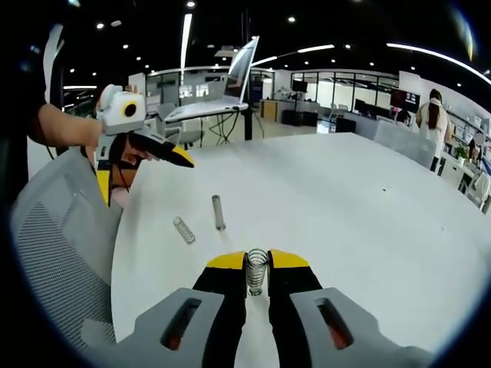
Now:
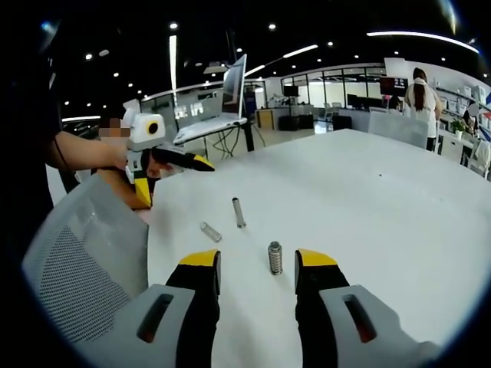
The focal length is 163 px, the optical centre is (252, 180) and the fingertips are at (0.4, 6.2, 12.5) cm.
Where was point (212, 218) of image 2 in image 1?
[189, 214]
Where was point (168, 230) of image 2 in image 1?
[135, 224]
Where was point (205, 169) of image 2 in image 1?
[182, 164]
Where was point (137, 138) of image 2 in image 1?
[110, 120]
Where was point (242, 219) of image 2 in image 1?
[222, 220]
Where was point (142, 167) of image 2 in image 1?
[110, 155]
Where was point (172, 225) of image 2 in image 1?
[140, 219]
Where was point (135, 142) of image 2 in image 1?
[108, 124]
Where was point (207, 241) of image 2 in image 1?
[177, 241]
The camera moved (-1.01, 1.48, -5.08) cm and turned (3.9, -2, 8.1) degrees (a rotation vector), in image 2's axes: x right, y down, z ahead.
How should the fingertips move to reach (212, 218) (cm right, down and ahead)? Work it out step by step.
Same point in image 1: (189, 214)
Lens distortion: too large to triangulate
Depth by eye ≈ 32.2 cm
Right of the camera ≈ -8.2 cm
Down from the camera ≈ 7.8 cm
Offset = (right, down, depth) − fingertips = (-8.2, 7.8, 32.2) − (0.4, 6.2, 12.5) = (-8.6, 1.6, 19.7) cm
Between the fingers? no
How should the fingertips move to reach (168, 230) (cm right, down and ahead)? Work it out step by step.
Same point in image 1: (135, 224)
Lens distortion: too large to triangulate
Depth by eye ≈ 29.4 cm
Right of the camera ≈ -17.5 cm
Down from the camera ≈ 10.4 cm
Offset = (right, down, depth) − fingertips = (-17.5, 10.4, 29.4) − (0.4, 6.2, 12.5) = (-17.9, 4.2, 16.9) cm
Between the fingers? no
